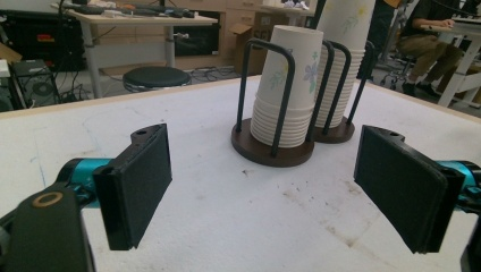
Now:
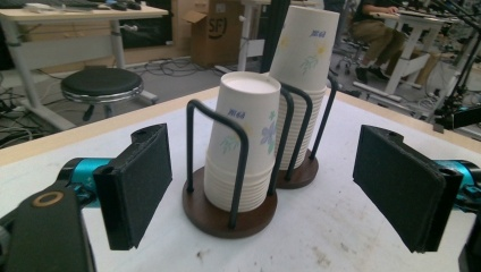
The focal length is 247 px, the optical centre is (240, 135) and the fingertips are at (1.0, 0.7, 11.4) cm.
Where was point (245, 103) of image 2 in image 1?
[293, 41]
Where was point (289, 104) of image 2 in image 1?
[330, 52]
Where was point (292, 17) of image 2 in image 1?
out of view
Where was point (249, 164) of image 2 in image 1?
[291, 98]
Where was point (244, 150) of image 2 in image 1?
[290, 77]
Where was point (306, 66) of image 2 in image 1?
[347, 26]
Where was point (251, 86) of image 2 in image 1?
[298, 30]
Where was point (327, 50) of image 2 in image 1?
[367, 12]
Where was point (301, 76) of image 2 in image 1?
[342, 35]
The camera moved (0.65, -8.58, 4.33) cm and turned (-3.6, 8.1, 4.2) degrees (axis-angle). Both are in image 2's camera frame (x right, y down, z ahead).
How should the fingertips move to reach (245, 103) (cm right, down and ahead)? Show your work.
Same point in image 1: (293, 41)
Lens distortion: small
Corrected for the turn = (293, 41) rotated by (3.6, -8.1, -4.2) degrees = (251, 22)
Disparity in y = 22 − 103 = -81 px
Pixels from centre = 22 − 135 = -113 px
Depth = (focal length × move down − pixels from centre × move ahead) ÷ disparity = (247 × (-8.58) − (-113) × 4.33) ÷ (-81) = (-2119.26 − (-489.29)) ÷ (-81) = -1629.97 ÷ (-81) = 20.1 cm
Right of the camera = (x − centre x) × depth ÷ focal length = (245 − 240) × 20.1 ÷ 247 = 0.4 cm
Down from the camera = (y − centre y) × depth ÷ focal length = (103 − 135) × 20.1 ÷ 247 = -2.6 cm
From the fingertips = (right, down, depth) − fingertips = (0.4, -2.6, 20.1) − (1.0, 0.7, 11.4) = (-0.6, -3.3, 8.7) cm
Between the fingers? no
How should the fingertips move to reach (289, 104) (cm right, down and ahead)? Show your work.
Same point in image 1: (330, 52)
Lens distortion: small
Corrected for the turn = (330, 52) rotated by (3.6, -8.1, -4.2) degrees = (287, 33)
Disparity in y = 33 − 104 = -71 px
Pixels from centre = 33 − 135 = -102 px
Depth = (focal length × move down − pixels from centre × move ahead) ÷ disparity = (247 × (-8.58) − (-102) × 4.33) ÷ (-71) = (-2119.26 − (-441.66)) ÷ (-71) = -1677.6 ÷ (-71) = 23.6 cm
Right of the camera = (x − centre x) × depth ÷ focal length = (289 − 240) × 23.6 ÷ 247 = 4.7 cm
Down from the camera = (y − centre y) × depth ÷ focal length = (104 − 135) × 23.6 ÷ 247 = -3.0 cm
From the fingertips = (right, down, depth) − fingertips = (4.7, -3.0, 23.6) − (1.0, 0.7, 11.4) = (3.7, -3.7, 12.2) cm
Between the fingers? no
